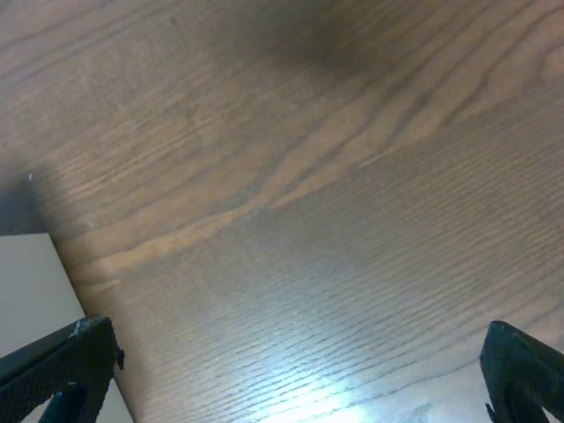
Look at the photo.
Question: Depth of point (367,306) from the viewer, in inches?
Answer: 11.4 in

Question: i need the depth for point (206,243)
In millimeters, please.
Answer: 310 mm

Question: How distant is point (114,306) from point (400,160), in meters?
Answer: 0.260 m

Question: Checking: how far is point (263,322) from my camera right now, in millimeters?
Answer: 301 mm

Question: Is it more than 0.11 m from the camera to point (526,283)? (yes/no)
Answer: Yes

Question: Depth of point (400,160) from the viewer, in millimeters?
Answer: 285 mm

